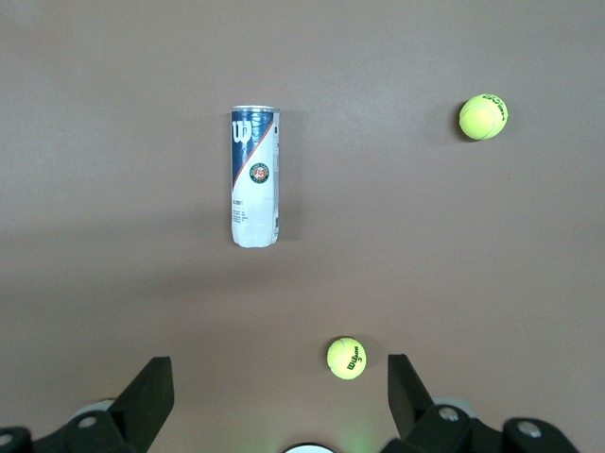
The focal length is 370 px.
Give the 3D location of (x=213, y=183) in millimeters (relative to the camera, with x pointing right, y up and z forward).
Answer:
(-154, 75, 614)

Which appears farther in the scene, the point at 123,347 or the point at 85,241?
the point at 123,347

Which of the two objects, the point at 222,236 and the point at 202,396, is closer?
the point at 222,236

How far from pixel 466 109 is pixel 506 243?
0.244 m

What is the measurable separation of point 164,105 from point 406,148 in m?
0.397

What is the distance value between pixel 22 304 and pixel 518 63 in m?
0.942

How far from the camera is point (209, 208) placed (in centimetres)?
62.3

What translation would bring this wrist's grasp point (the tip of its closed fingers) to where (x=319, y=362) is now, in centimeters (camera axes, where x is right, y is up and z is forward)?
(3.8, -19.1, 51.5)

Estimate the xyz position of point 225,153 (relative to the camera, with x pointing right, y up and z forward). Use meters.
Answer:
(-0.131, 0.123, 0.604)

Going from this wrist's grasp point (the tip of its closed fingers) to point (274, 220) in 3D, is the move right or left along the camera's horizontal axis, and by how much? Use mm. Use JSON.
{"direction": "left", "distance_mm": 36}

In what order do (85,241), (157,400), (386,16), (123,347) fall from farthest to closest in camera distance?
(123,347)
(85,241)
(386,16)
(157,400)

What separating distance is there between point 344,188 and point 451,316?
30.5cm

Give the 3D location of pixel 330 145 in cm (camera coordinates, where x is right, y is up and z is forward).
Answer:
(4.2, 13.5, 60.0)

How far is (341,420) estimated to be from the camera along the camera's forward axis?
704mm

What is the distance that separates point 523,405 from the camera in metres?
0.694

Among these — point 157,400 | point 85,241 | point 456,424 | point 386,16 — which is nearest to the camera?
point 456,424

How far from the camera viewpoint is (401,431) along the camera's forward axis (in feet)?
0.422

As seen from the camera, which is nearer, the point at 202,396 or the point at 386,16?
the point at 386,16

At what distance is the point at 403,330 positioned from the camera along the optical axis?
665 mm

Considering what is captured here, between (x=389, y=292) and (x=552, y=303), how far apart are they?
0.295 m

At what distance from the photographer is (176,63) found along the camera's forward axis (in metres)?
0.574

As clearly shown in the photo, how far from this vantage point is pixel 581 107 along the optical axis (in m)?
0.581

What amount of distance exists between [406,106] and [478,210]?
0.215 metres

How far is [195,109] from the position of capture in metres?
0.588

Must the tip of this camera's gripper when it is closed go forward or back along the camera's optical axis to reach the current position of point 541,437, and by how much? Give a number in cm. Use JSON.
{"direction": "back", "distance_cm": 7.3}

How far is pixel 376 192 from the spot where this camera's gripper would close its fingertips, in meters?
0.484

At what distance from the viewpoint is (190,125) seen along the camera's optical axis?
0.594 m
